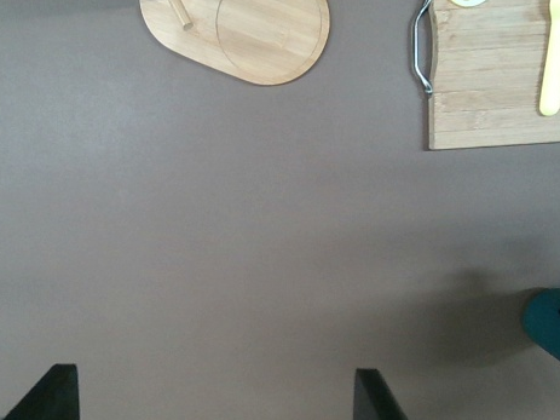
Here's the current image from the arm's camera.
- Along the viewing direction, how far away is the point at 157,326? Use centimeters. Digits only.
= 58.9
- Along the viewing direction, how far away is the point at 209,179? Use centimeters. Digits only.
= 56.5
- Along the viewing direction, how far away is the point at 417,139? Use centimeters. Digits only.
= 57.3
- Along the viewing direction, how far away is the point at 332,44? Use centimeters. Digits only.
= 55.0
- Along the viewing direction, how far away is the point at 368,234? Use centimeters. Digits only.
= 58.7
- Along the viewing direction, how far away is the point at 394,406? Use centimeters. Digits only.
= 12.8
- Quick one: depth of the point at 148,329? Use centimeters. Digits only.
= 58.9
